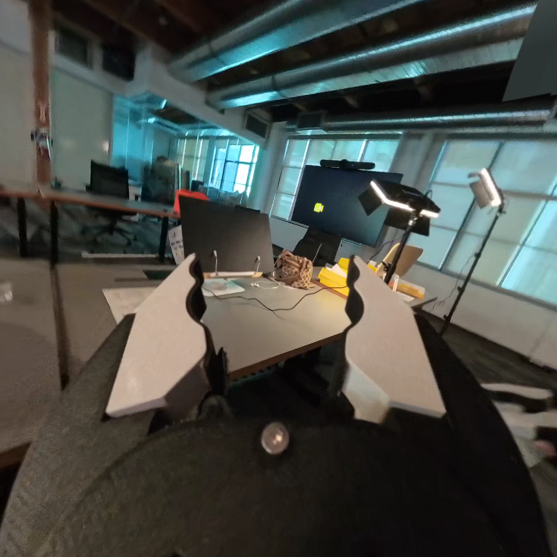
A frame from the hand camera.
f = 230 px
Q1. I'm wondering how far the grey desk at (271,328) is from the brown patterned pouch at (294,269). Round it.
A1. 0.6 metres

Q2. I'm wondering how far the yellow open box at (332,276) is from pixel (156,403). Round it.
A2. 1.4 metres

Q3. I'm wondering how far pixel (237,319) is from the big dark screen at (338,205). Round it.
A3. 3.2 metres

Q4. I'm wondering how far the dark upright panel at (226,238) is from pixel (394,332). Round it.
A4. 0.9 metres

